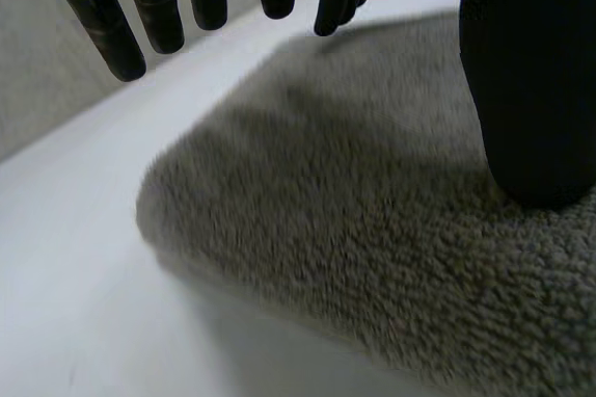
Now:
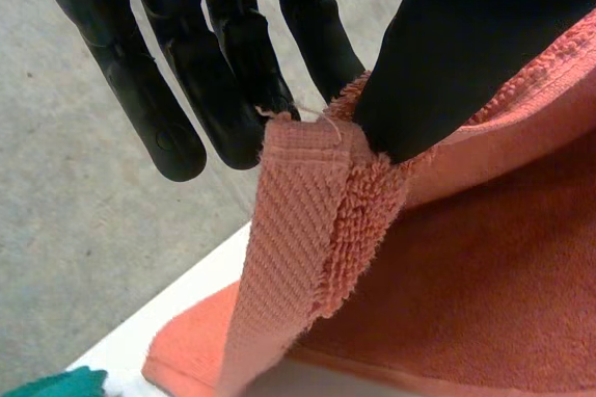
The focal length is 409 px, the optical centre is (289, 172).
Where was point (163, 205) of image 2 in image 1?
[11, 74]
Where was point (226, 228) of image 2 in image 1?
[81, 102]
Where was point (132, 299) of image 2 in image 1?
out of view
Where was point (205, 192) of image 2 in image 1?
[59, 66]
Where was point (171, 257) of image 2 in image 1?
[23, 125]
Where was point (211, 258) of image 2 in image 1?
[62, 129]
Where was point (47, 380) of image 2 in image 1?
out of view
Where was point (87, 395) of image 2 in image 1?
out of view
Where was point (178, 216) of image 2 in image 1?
[28, 87]
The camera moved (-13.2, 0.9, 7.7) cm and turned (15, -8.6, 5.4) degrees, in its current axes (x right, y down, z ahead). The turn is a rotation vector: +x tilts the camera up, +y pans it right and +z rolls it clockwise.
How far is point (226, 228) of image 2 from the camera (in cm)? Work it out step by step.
Same point in image 1: (81, 102)
Lens distortion: small
With the camera's turn undone = (81, 102) rotated by (-15, 8.6, -5.4) degrees = (154, 227)
Disparity in x = 154 − 226 = -72 px
Pixels from centre = 154 − 289 = -135 px
Depth = (focal length × move right − pixels from centre × move ahead) ÷ disparity = (409 × (-13.2) − (-135) × 7.7) ÷ (-72) = (-5398.8 − (-1039.5)) ÷ (-72) = -4359.3 ÷ (-72) = 60.5 cm
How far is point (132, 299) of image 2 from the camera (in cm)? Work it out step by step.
Same point in image 1: out of view, so can't triangulate
Estimated depth ≈ 53.9 cm
